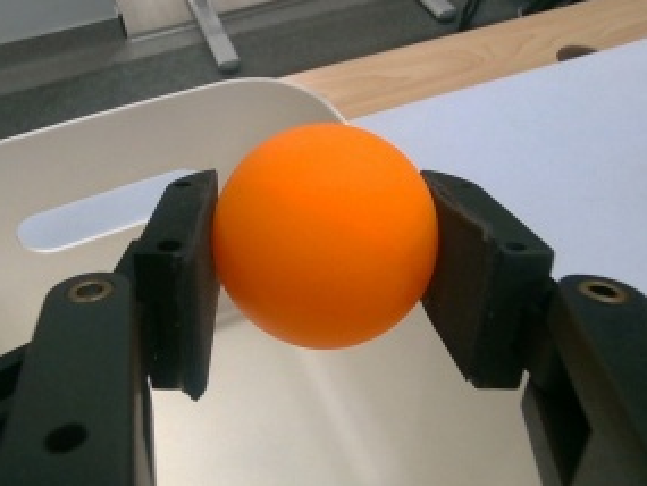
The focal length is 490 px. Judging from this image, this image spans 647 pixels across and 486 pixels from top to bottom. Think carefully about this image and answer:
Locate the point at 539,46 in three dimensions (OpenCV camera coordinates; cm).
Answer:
(21.8, -19.9, 52.0)

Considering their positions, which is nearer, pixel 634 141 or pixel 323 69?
pixel 634 141

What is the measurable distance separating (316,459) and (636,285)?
23.1cm

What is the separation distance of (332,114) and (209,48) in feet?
5.084

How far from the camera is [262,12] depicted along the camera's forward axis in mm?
1781

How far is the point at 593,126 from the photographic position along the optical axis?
41.6 centimetres

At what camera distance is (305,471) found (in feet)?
0.794

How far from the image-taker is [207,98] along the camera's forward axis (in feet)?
0.631

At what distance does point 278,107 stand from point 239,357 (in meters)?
0.145

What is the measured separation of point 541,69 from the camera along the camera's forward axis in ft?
1.509

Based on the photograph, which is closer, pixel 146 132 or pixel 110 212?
pixel 146 132

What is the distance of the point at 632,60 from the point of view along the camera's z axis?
0.476 metres

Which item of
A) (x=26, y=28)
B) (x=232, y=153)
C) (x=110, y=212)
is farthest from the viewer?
(x=26, y=28)

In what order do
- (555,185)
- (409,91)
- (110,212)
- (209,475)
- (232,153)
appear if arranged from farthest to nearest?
1. (409,91)
2. (555,185)
3. (110,212)
4. (209,475)
5. (232,153)

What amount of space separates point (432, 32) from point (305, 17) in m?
0.451

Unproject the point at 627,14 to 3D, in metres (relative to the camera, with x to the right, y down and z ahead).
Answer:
(0.329, -0.247, 0.564)

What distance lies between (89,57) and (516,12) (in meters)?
1.505

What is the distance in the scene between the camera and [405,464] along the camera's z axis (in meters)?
0.240

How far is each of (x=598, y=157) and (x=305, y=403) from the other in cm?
29.6

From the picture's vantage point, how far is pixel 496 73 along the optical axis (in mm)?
489

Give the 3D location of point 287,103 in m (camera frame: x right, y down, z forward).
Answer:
(-0.015, -0.055, 0.195)

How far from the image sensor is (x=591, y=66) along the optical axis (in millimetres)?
466

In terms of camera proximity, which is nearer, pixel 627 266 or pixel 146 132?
pixel 146 132
